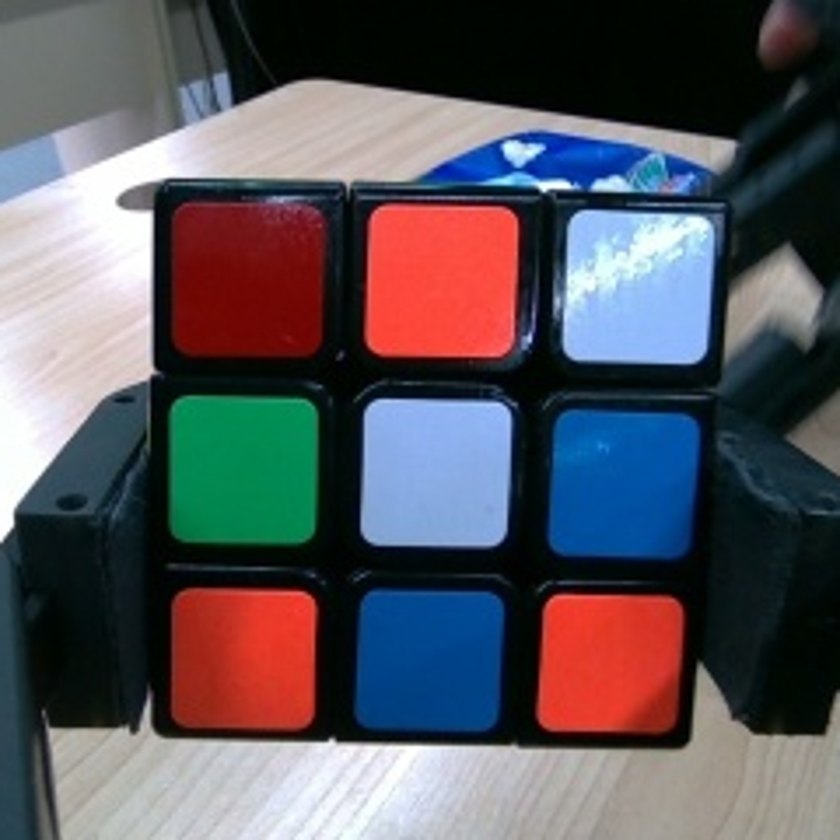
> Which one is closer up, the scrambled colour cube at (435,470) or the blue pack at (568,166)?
scrambled colour cube
